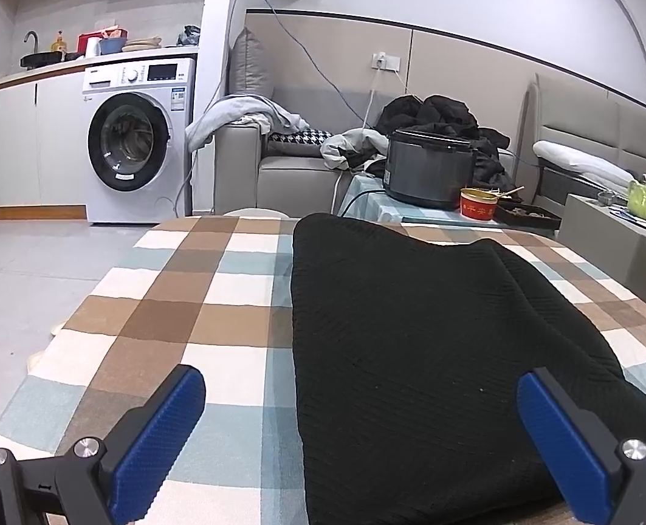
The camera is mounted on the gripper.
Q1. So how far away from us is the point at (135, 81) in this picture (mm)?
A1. I'd estimate 1768 millimeters.

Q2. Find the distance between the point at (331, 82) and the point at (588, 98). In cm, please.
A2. ~226.7 centimeters

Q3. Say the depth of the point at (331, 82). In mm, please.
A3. About 2504 millimeters from the camera.

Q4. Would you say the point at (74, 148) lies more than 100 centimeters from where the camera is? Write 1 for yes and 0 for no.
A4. 1

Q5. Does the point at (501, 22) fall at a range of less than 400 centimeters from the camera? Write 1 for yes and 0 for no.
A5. 1

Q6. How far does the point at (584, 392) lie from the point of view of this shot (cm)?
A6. Maybe 23.0 centimeters.

